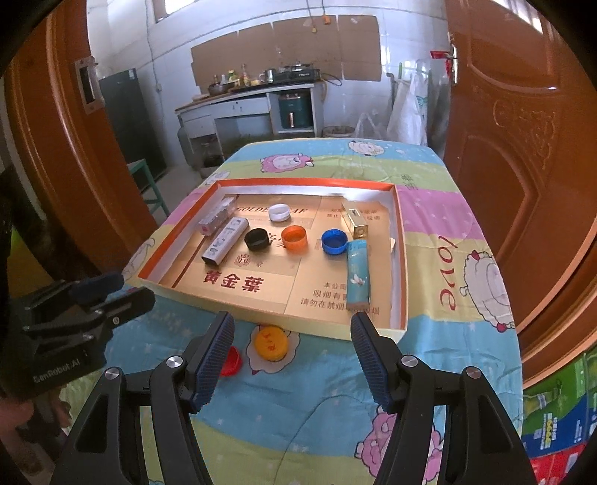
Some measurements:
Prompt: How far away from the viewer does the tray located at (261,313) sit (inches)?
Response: In this image, the depth of the tray located at (261,313) is roughly 7.5 inches.

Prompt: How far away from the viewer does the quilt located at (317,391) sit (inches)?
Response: In this image, the depth of the quilt located at (317,391) is roughly 6.4 inches.

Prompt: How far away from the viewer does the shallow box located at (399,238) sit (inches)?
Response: In this image, the depth of the shallow box located at (399,238) is roughly 9.4 inches.

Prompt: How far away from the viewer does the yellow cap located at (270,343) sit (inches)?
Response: In this image, the depth of the yellow cap located at (270,343) is roughly 7.4 inches.

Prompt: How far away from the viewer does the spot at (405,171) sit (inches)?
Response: In this image, the depth of the spot at (405,171) is roughly 15.7 inches.

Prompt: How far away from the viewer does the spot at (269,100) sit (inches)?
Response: In this image, the depth of the spot at (269,100) is roughly 54.4 inches.

